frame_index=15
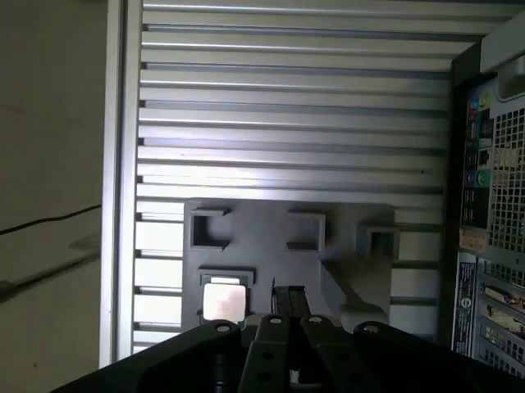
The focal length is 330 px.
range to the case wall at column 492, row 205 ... 27.7 cm
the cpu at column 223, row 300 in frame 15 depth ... 32.4 cm
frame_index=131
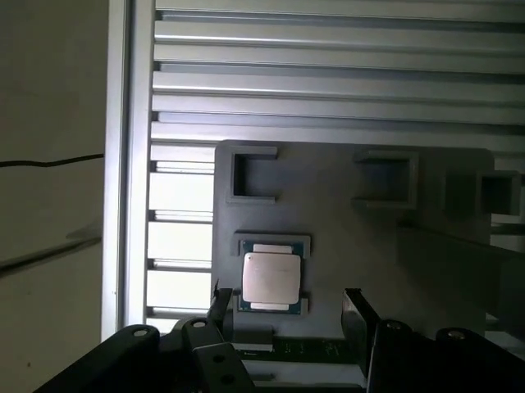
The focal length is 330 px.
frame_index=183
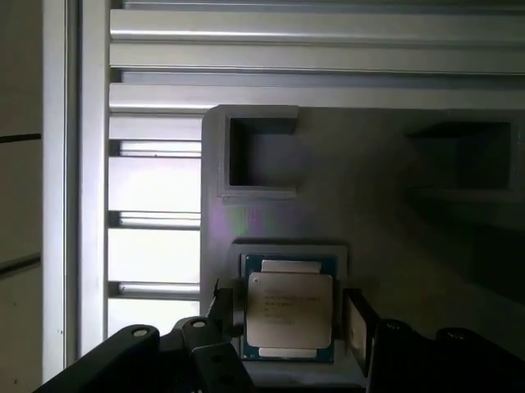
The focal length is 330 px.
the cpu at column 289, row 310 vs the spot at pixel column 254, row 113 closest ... the spot at pixel column 254, row 113
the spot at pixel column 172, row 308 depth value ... 18.1 cm
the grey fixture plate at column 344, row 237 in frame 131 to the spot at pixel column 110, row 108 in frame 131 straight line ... 21.1 cm
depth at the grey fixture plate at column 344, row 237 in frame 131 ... 25.3 cm
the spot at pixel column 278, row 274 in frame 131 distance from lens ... 23.9 cm
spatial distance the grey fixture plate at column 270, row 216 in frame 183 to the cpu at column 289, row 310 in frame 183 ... 4.8 cm
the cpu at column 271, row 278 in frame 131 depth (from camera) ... 23.9 cm
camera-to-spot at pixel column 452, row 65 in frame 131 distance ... 25.4 cm
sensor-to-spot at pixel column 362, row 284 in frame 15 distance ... 33.7 cm
